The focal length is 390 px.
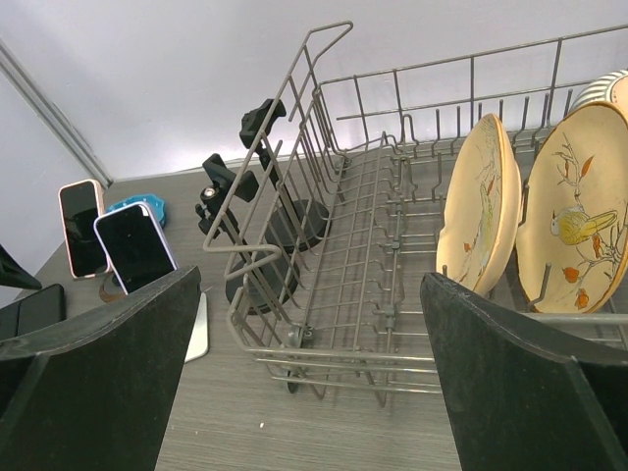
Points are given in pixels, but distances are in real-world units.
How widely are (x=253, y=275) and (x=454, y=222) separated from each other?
244 millimetres

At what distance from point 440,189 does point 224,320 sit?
0.377 metres

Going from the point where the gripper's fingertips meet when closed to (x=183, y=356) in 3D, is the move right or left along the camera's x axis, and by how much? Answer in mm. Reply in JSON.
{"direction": "left", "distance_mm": 43}

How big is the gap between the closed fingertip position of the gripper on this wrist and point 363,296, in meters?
0.343

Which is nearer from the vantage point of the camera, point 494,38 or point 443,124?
point 494,38

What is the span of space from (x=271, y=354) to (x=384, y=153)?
0.490 m

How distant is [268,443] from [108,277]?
1.423 feet

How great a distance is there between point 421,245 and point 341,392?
0.738 ft

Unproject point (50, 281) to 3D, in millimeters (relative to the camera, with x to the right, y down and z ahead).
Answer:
(-504, 88, 724)

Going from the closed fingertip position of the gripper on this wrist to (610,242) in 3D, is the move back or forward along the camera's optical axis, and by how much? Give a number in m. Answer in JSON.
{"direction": "forward", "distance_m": 0.151}

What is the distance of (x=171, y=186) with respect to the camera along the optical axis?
845 mm

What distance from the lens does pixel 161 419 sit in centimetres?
11.6

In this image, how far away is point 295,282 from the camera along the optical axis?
545 mm

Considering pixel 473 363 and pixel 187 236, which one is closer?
pixel 473 363

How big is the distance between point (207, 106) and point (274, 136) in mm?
148

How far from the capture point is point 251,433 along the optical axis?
41.6cm

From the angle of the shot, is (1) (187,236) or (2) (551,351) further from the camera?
(1) (187,236)

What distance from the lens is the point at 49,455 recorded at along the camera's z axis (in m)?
0.072

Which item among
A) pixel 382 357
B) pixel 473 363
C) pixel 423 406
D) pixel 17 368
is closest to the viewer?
pixel 17 368

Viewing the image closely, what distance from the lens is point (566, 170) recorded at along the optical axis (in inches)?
15.13

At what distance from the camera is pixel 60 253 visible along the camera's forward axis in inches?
30.71

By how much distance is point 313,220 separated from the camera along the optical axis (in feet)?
1.990

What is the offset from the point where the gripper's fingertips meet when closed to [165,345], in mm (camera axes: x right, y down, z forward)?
(-43, 16, -32)

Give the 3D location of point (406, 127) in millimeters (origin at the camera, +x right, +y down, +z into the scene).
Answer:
(167, -197, 701)

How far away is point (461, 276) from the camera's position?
0.407m

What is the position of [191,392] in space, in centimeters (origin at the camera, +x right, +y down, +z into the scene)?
(-15.3, 19.5, 47.1)

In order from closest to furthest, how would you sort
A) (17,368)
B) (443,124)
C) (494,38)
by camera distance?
(17,368)
(494,38)
(443,124)
